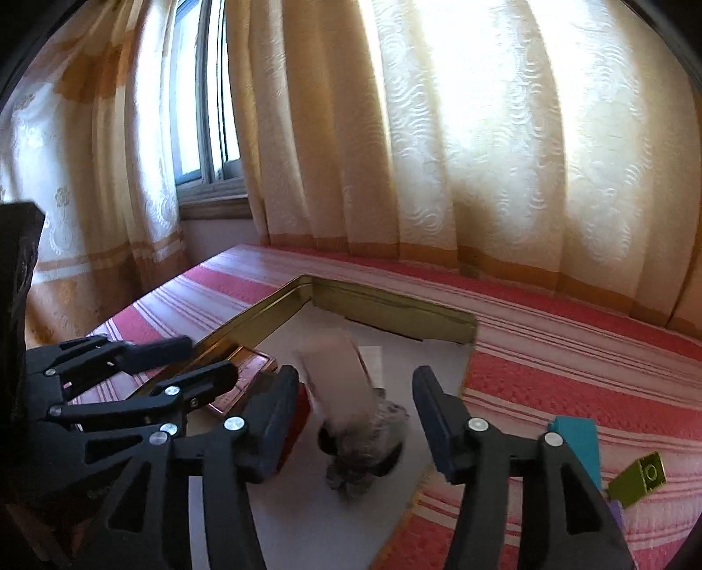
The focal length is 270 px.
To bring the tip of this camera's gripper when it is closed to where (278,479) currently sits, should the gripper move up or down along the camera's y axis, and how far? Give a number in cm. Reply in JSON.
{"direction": "down", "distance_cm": 8.2}

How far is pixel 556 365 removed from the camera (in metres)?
0.217

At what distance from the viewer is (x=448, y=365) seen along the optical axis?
0.222 meters

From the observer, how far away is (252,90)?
1.263ft

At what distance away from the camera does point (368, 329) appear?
0.928 ft

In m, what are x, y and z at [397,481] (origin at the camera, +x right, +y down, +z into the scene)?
(0.027, 0.115, 0.144)

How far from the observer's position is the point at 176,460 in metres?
0.057

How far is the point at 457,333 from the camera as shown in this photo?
23.4cm

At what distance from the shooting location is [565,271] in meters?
0.306

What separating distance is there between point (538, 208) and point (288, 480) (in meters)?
0.393

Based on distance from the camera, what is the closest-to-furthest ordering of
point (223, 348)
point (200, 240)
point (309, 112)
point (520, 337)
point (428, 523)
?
point (428, 523) < point (223, 348) < point (520, 337) < point (309, 112) < point (200, 240)

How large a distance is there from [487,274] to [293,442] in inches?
13.94

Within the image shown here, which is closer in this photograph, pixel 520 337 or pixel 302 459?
pixel 302 459

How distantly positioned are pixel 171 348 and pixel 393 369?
181 millimetres

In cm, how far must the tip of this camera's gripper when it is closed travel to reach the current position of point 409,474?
8.5

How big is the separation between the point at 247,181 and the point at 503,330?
54.0 cm

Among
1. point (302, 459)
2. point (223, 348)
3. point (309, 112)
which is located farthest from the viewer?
point (309, 112)

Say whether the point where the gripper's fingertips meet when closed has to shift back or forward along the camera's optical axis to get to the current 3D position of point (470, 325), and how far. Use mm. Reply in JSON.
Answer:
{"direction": "forward", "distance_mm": 90}

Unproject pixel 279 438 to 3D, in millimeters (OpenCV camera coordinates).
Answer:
(-25, 46, 80)

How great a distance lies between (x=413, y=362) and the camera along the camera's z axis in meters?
0.237

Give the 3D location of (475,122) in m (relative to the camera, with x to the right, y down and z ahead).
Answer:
(0.167, -0.248, 0.283)

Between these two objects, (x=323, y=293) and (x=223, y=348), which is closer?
(x=223, y=348)

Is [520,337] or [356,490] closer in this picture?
[356,490]

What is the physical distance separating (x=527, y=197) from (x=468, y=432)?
33.1 cm

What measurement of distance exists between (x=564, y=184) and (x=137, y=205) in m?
1.059

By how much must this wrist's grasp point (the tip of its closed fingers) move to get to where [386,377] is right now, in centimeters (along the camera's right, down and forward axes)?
(2.6, 2.8, 9.6)

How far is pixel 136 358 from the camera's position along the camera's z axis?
0.412 ft
